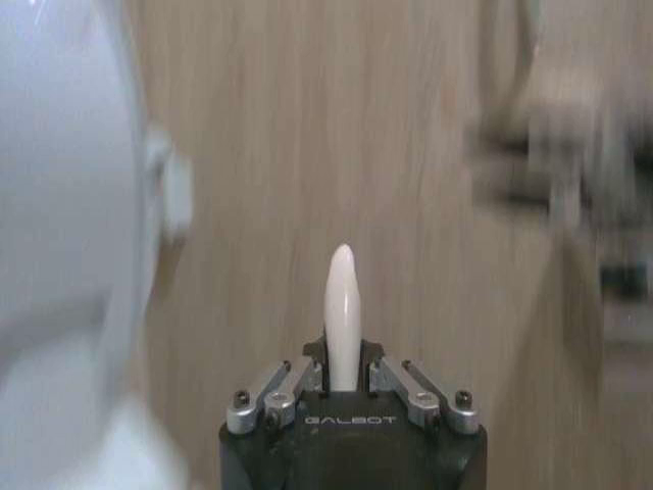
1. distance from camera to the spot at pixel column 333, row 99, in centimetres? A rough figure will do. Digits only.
48
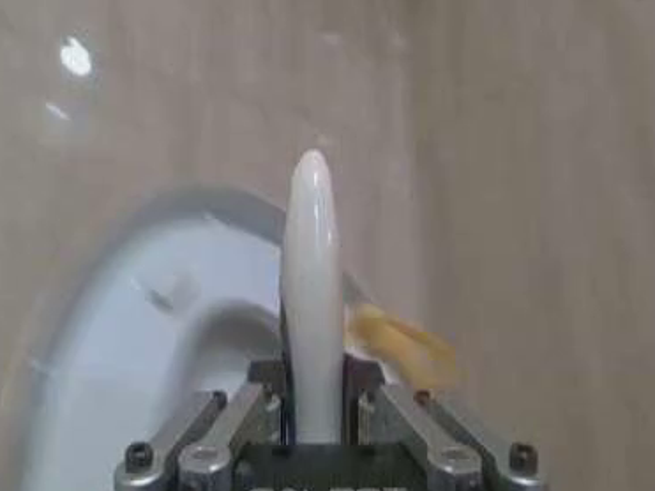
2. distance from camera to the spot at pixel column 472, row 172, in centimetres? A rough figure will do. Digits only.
93
